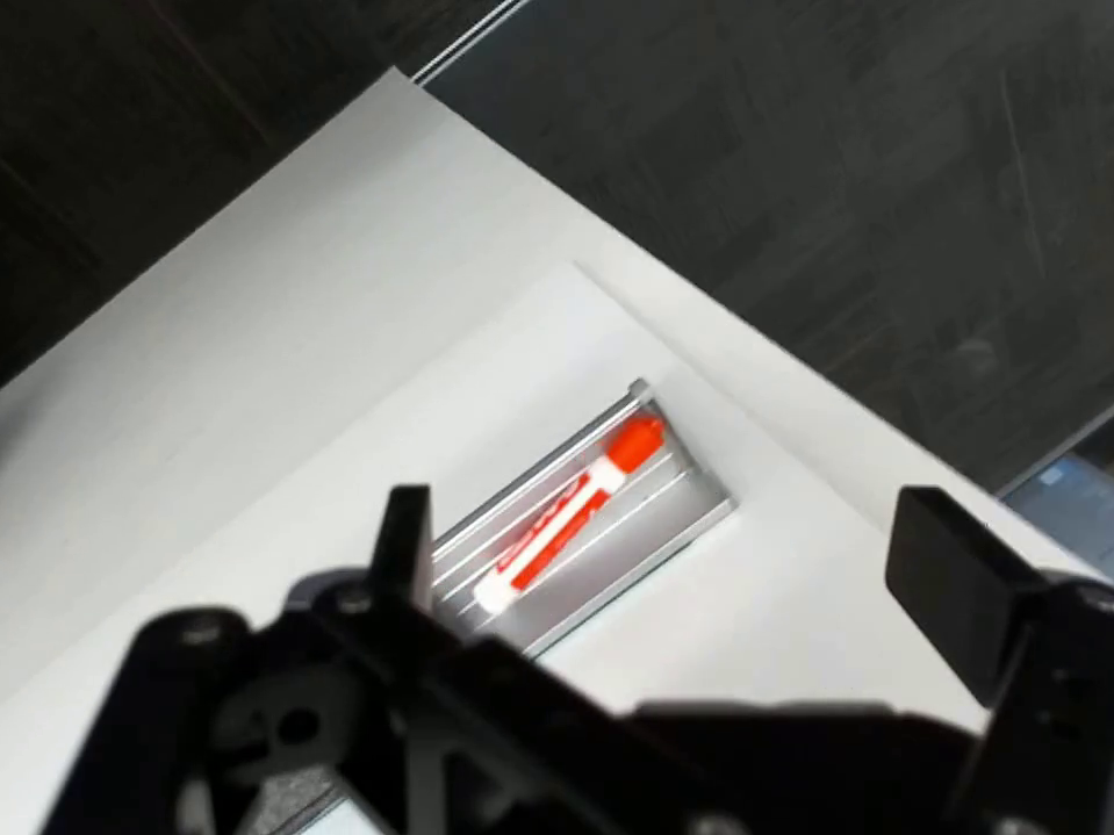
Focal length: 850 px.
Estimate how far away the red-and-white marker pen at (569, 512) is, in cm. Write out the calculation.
Real size: about 12.5 cm
Endpoints: (481, 606), (658, 419)
Size in pixels = sqrt((658 - 481)^2 + (606 - 419)^2) = 257 px
Depth = focal length * real size / size in pixels = 850 * 12.5 / 257 = 41.3 cm
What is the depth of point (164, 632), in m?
0.11
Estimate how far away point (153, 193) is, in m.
1.28
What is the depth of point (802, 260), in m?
1.86
